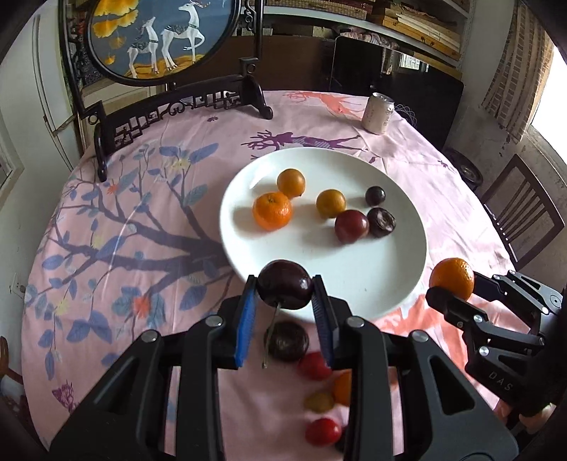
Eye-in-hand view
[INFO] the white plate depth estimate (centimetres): 22.3
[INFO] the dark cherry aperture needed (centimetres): 3.0
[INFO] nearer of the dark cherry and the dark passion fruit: dark cherry
